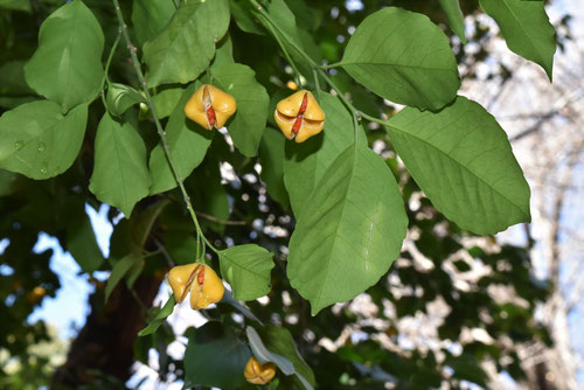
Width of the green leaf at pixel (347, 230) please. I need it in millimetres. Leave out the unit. 33
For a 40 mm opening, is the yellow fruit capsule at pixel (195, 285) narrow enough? yes
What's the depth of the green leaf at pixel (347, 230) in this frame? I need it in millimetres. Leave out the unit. 315
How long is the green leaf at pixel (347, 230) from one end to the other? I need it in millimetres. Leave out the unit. 55
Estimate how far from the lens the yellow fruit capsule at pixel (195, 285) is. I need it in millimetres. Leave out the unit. 329
